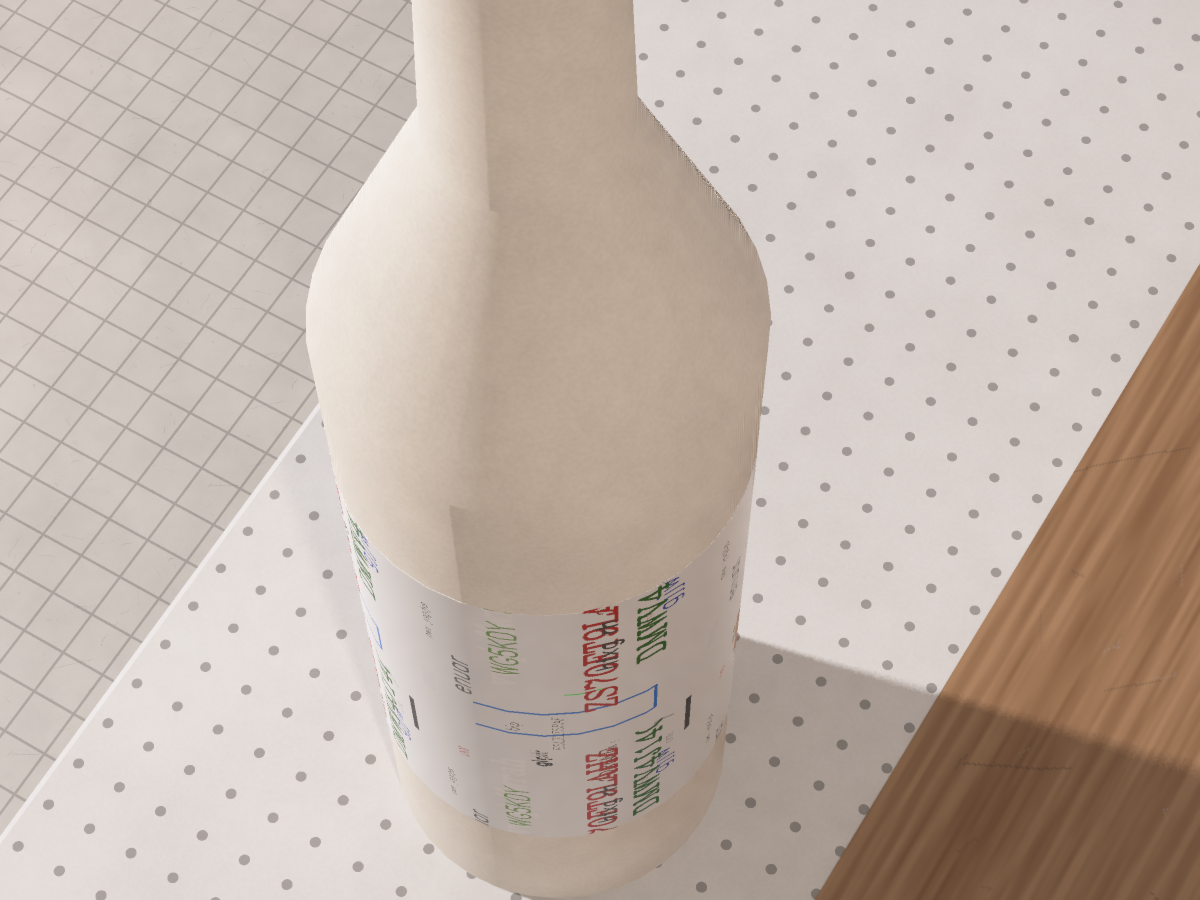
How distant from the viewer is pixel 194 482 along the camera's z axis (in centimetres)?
147.0

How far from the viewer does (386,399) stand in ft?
1.22

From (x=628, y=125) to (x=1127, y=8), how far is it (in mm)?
357

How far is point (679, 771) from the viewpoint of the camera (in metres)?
0.50

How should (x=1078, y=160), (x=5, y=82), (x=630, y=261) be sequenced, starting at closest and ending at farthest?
(x=630, y=261), (x=1078, y=160), (x=5, y=82)

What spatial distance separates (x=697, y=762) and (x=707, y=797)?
3.6 centimetres

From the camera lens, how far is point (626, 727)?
45.7 centimetres

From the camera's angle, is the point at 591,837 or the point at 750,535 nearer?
the point at 591,837

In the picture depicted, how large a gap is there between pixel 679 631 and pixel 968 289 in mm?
212

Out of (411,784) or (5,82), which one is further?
(5,82)

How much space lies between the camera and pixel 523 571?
391mm

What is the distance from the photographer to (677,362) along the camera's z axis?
0.37 m

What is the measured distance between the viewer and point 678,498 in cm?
38.5

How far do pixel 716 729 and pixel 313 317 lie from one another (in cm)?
15.9

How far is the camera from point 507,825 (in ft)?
1.64

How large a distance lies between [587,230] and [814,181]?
29.5cm

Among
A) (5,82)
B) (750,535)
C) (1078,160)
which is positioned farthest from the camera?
(5,82)

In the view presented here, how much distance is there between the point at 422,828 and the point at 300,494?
92 millimetres

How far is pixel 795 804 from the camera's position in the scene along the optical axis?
547mm

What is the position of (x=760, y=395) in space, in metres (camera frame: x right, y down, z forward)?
(0.026, -0.009, 0.397)

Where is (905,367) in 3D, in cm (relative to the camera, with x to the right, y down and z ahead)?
(7.7, -2.1, 60.3)

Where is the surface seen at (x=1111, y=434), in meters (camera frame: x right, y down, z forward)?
(0.126, -0.004, 0.593)
